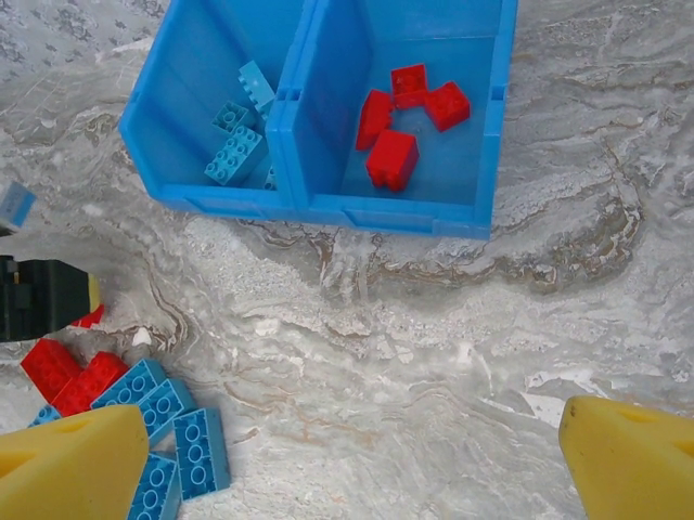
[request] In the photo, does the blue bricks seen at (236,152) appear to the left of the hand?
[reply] Yep.
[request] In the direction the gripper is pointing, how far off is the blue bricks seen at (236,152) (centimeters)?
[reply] 36.2 cm.
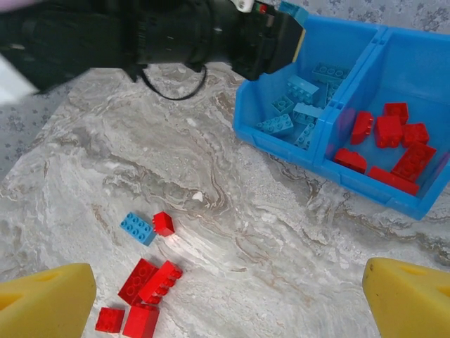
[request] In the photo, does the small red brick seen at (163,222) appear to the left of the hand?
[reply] Yep.
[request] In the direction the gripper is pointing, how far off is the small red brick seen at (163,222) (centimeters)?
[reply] 30.3 cm.
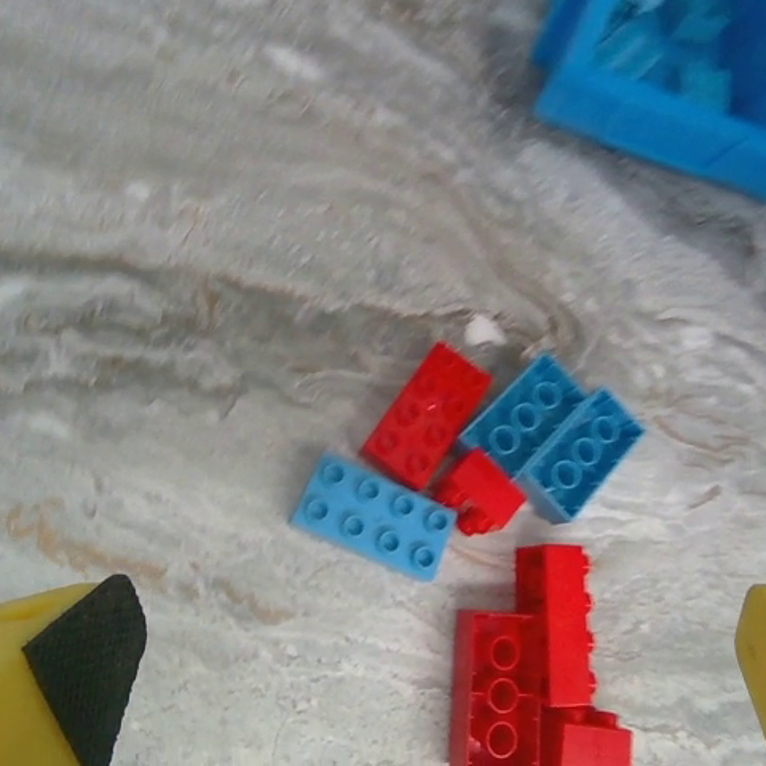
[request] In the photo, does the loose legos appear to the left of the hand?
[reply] Nope.
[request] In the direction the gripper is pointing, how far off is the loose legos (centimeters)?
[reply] 15.3 cm.
